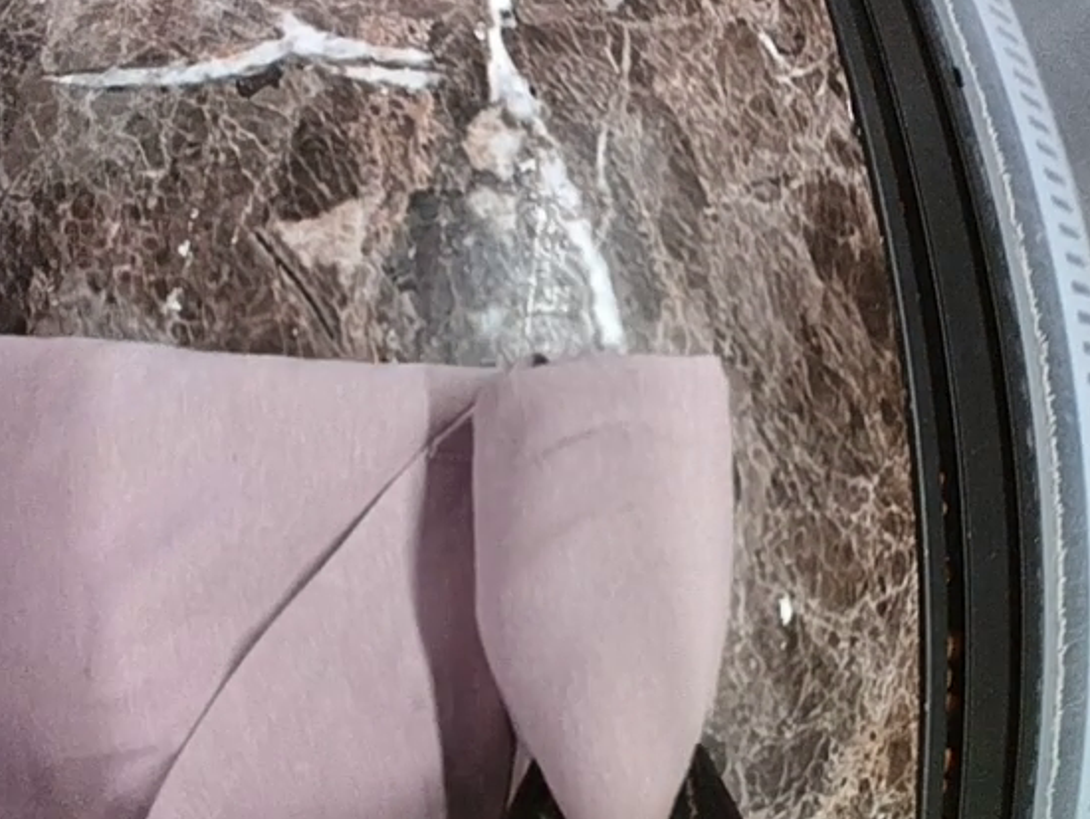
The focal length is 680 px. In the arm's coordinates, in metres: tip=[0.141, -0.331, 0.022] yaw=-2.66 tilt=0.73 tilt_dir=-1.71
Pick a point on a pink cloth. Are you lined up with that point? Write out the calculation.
Pink cloth: pixel (290, 582)
Spot straight below the gripper: (581, 748)
Gap right in the picture ≈ -0.046 m
Gap up in the picture ≈ 0.030 m
Picture right, in the arm's axes = (cos(yaw), sin(yaw)) = (cos(-2.66), sin(-2.66)) = (-0.886, -0.463)
Picture up, in the arm's axes = (-sin(yaw), cos(yaw)) = (0.463, -0.886)
Move = gap right × picture right + gap up × picture up = -0.046 × (-0.886, -0.463) + 0.030 × (0.463, -0.886) = (0.055, -0.005) m
New position = tip + move = (0.141, -0.331) + (0.055, -0.005) = (0.196, -0.336) m
Length of the move = √(0.055² + (-0.005)²) = 0.055 m
Lined up (within 0.02 m)? 0.055 ≥ 0.02, so no
